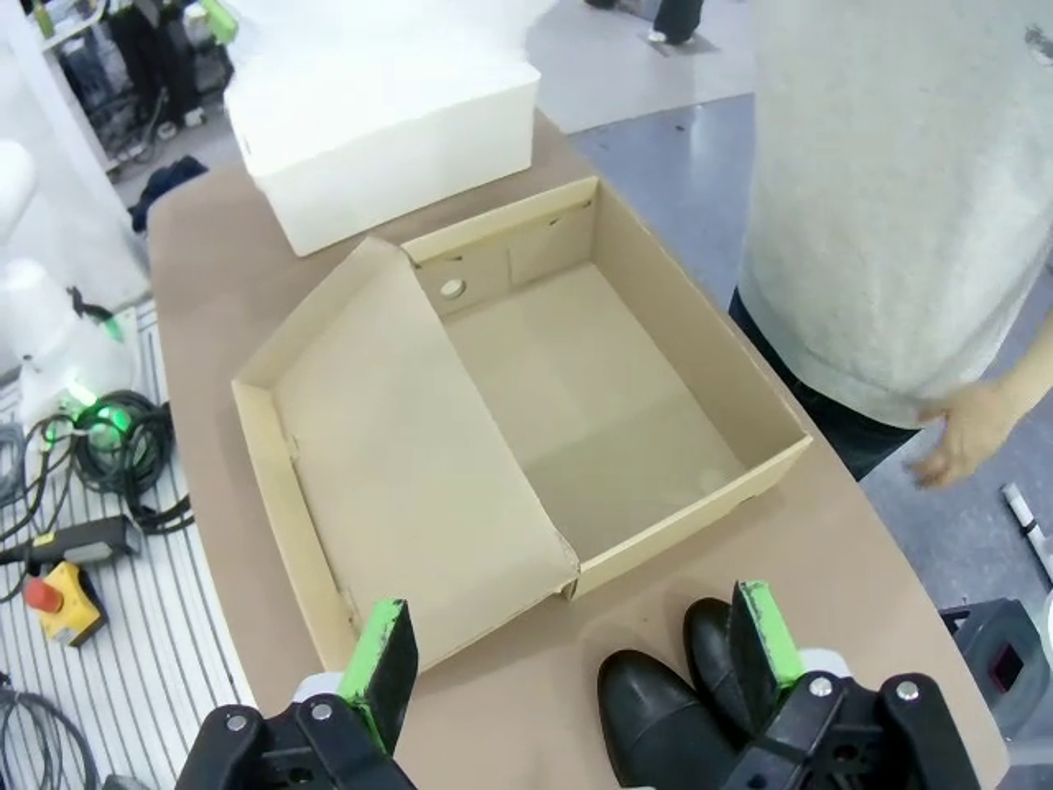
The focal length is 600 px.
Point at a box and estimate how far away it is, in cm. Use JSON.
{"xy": [586, 387], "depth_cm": 55.4}
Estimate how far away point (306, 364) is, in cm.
56.3
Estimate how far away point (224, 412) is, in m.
0.586
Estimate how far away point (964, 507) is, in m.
1.284
